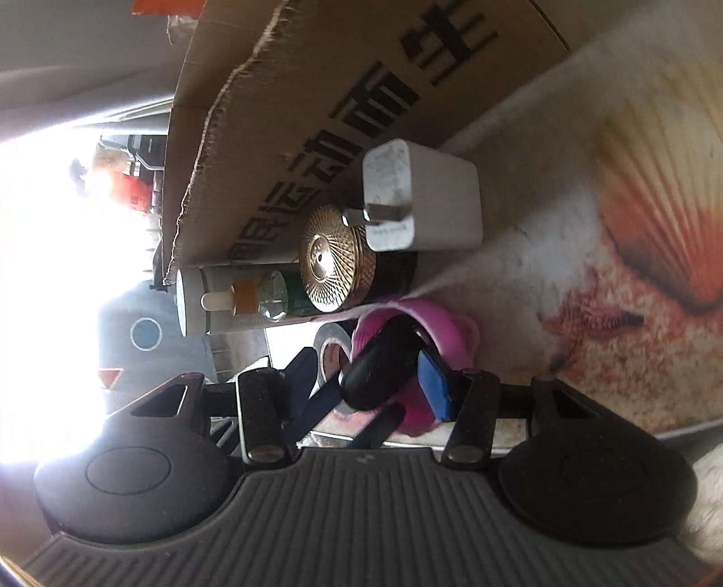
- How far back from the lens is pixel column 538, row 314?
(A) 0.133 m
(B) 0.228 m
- A
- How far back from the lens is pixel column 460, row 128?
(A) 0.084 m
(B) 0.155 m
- B
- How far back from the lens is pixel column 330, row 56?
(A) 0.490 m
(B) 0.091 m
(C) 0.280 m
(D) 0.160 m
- B
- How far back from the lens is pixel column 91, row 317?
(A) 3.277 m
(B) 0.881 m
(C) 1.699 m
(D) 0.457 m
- C
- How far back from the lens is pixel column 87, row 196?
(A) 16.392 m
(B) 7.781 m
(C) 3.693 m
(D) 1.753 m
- D
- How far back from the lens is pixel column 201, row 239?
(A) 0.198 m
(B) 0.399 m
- A
